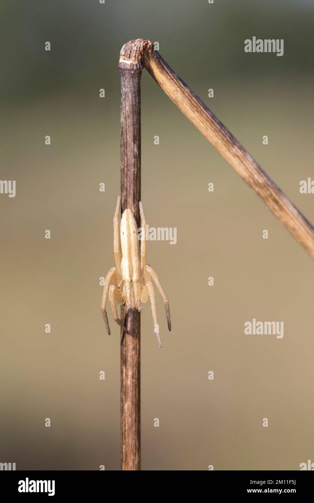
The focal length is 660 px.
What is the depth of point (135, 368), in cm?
5.5
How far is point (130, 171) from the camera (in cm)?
5.3
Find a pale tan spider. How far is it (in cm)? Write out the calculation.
Pixel: (131, 273)
Edges: (119, 195), (160, 346)
Apparent size = √((160 - 119)² + (346 - 195)²) = 156 px
True size ≈ 1.4 cm
Distance from the camera = focal length × true size / apparent size = 660 × 1.4 / 156 = 5.9 cm
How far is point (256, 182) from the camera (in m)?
0.049
